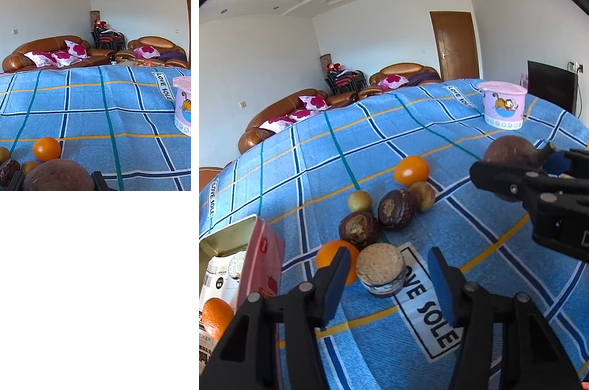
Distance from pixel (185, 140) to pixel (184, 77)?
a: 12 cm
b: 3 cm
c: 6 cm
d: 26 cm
a
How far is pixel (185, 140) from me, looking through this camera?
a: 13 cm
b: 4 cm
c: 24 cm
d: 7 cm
c
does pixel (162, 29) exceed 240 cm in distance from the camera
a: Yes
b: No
a
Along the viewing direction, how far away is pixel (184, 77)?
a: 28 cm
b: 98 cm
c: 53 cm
a
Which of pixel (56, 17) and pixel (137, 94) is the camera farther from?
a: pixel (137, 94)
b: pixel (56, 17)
b
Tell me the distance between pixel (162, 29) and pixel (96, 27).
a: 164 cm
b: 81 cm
a
